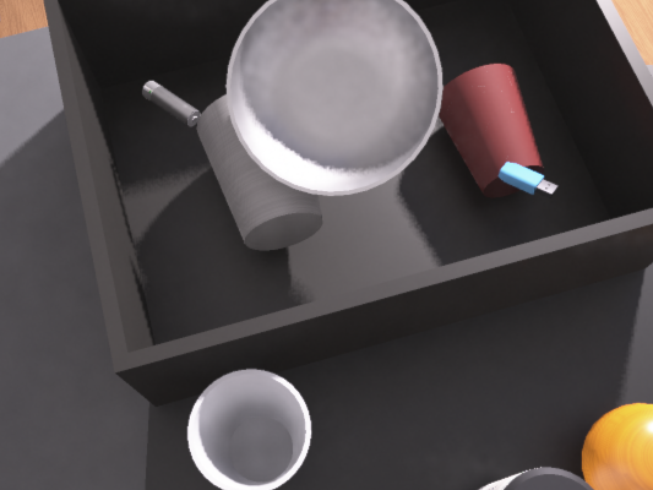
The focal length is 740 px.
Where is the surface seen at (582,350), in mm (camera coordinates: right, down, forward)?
(196, 81, 577)

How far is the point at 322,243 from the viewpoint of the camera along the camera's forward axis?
0.605m

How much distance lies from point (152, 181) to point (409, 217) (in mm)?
218

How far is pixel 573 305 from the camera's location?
1.936ft

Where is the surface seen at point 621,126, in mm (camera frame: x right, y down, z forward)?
(219, -88, 563)

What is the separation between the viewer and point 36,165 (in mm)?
637

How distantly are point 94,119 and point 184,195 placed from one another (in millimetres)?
94

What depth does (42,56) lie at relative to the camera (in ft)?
2.228

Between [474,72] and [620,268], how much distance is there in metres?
0.188

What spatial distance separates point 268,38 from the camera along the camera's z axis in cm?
54.0

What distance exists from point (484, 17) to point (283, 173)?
11.11 inches

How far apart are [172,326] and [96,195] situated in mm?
134

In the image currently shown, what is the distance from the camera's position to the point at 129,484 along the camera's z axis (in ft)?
1.767

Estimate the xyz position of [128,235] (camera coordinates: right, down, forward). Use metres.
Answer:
(-0.157, -0.007, 0.584)

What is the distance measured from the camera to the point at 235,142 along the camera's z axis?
1.807 feet

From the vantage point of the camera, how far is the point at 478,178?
1.927ft

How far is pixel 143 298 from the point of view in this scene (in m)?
0.578
